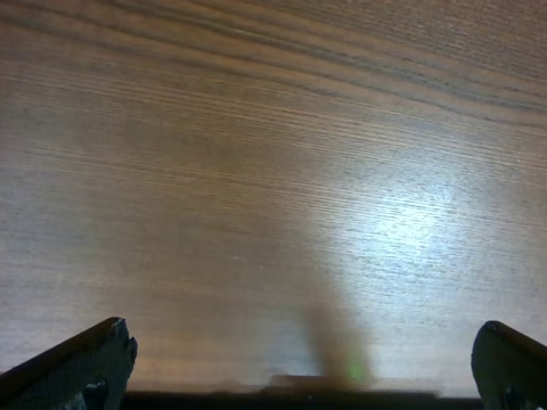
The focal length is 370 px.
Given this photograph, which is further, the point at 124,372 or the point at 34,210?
the point at 34,210

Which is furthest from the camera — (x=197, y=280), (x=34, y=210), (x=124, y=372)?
(x=197, y=280)

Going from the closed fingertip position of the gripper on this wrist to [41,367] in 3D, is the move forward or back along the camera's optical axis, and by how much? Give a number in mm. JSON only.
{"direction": "back", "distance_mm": 25}

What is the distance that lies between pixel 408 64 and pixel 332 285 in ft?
0.58

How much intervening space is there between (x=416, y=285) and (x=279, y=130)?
179 millimetres

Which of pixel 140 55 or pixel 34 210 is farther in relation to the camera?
pixel 34 210

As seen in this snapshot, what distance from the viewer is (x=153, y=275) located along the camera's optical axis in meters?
0.29

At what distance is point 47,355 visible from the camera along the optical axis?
73mm

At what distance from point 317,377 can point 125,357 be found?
1.030 feet

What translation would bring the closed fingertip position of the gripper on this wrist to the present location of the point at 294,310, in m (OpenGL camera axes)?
(0.011, -0.055, -0.220)

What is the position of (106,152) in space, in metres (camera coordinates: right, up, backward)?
(-0.102, 0.033, -0.235)

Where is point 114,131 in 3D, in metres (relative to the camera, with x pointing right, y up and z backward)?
(-0.094, 0.044, -0.228)

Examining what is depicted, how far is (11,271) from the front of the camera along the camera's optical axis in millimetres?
284

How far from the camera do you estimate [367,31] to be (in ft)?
0.65

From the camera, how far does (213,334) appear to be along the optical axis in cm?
32.8

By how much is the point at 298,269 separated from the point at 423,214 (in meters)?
0.10

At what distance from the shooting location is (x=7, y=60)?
0.21 metres

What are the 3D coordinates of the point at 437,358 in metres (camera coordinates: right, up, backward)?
(0.165, -0.155, -0.360)

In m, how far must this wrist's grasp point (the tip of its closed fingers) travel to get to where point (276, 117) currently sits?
0.16

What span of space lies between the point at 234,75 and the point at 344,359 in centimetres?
28.0

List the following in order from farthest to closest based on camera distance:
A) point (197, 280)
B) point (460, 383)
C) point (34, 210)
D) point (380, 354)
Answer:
point (460, 383)
point (380, 354)
point (197, 280)
point (34, 210)

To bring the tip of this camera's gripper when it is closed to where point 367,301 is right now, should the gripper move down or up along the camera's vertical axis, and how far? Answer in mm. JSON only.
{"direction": "down", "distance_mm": 48}

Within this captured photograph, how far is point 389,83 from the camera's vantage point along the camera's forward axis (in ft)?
0.70

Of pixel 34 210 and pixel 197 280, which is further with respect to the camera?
pixel 197 280

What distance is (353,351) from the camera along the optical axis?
0.35 metres

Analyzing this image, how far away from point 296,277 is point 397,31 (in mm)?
188

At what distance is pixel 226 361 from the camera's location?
0.35m
